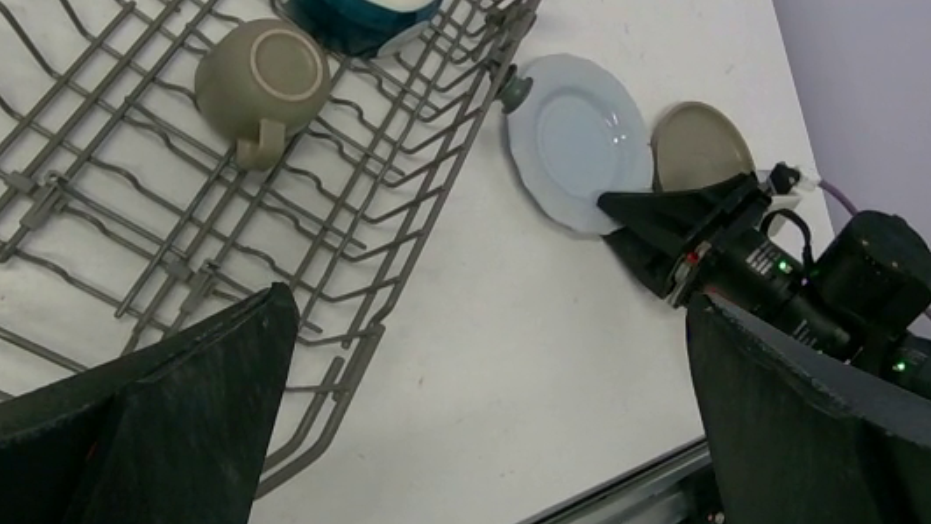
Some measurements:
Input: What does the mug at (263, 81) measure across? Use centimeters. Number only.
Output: 7.4
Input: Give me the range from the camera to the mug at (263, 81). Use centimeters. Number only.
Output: 35.7
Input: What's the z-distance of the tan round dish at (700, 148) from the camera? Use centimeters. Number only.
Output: 65.9
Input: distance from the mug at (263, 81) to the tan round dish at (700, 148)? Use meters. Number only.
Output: 0.432
